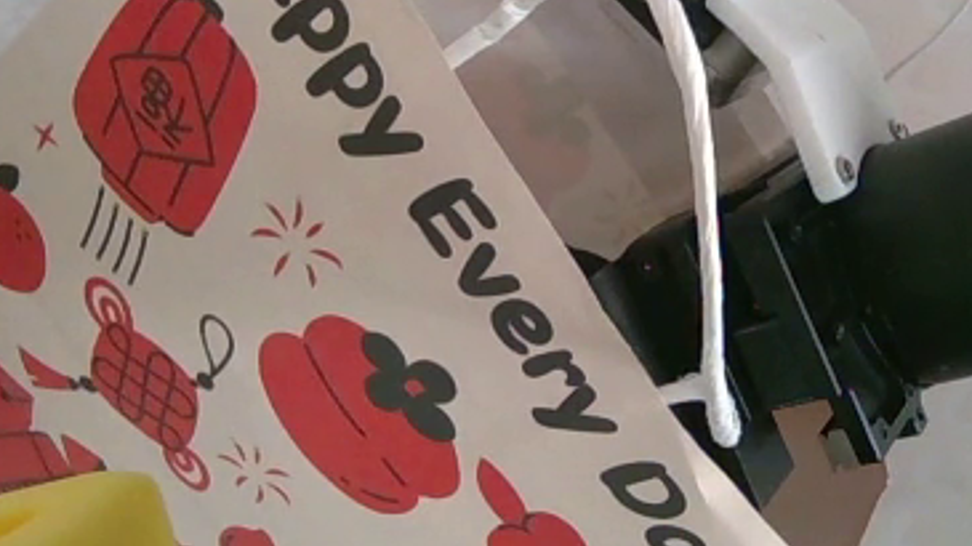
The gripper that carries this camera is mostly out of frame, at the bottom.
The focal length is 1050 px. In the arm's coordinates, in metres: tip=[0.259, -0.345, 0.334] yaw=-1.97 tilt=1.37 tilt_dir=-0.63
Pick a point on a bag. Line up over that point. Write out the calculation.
Bag: at (438, 494)
Where the gripper would land: below the image
Gap right in the image ≈ 0.068 m
Gap up in the image ≈ 0.074 m
Image right, in the arm's axes = (cos(yaw), sin(yaw)) = (cos(-1.97), sin(-1.97)) = (-0.389, -0.921)
Image up, in the arm's axes = (-sin(yaw), cos(yaw)) = (0.921, -0.389)
Move = gap right × image right + gap up × image up = 0.068 × (-0.389, -0.921) + 0.074 × (0.921, -0.389) = (0.042, -0.091) m
Goal = tip + move = (0.259, -0.345) + (0.042, -0.091) = (0.301, -0.436) m
Distance to move = √(0.042² + (-0.091)²) = 0.100 m
Lined up before moving (within 0.02 m)? 0.100 ≥ 0.02, so no
